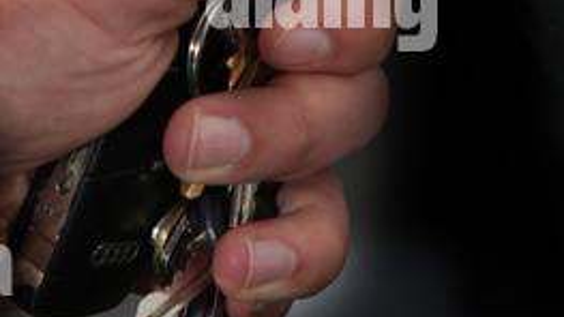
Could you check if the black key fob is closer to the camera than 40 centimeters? yep
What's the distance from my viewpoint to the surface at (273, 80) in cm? 37.1 centimeters from the camera.
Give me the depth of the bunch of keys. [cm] Looks like 34.4 centimeters.
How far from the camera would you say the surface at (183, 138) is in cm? I'd say 32.9 centimeters.
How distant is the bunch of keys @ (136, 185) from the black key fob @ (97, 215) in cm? About 1.2 centimeters.
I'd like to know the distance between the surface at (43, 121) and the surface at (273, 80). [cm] I'd say 5.8 centimeters.
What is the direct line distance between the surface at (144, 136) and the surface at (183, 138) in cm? My estimate is 2.0 centimeters.
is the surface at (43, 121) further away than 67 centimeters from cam nope
